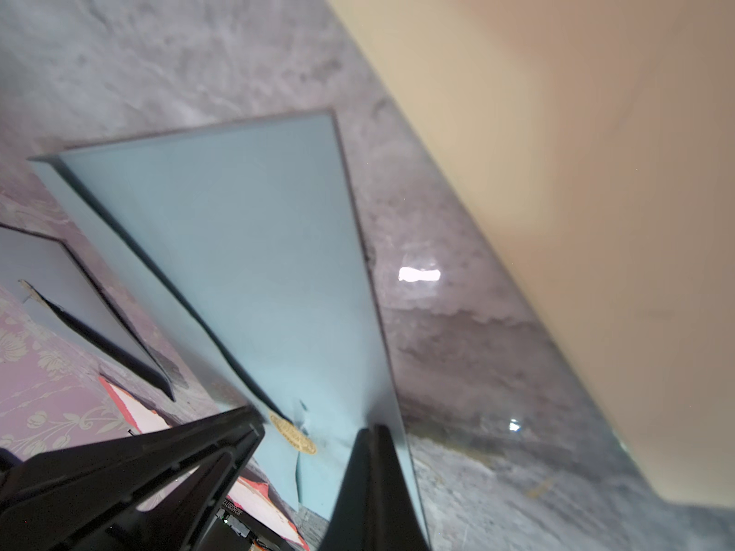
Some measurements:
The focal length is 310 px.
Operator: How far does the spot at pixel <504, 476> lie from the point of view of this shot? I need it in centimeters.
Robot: It's roughly 8.0 cm from the lens.
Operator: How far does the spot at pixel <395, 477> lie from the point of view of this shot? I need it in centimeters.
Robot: It's roughly 7.4 cm from the lens.
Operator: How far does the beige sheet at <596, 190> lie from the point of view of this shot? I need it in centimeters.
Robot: It's roughly 3.5 cm from the lens.
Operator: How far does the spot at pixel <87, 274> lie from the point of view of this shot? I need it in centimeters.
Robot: It's roughly 15.0 cm from the lens.
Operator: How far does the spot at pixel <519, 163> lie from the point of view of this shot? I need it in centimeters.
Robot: It's roughly 3.7 cm from the lens.
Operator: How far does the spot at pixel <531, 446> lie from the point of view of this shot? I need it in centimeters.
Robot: It's roughly 6.8 cm from the lens.
